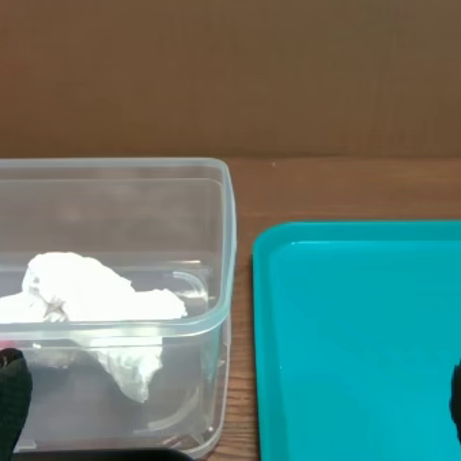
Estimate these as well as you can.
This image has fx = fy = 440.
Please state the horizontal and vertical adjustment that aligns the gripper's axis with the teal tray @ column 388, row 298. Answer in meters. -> You'd move 0.118 m right and 0.144 m down.
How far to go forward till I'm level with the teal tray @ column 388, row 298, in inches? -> Still 8.8 in.
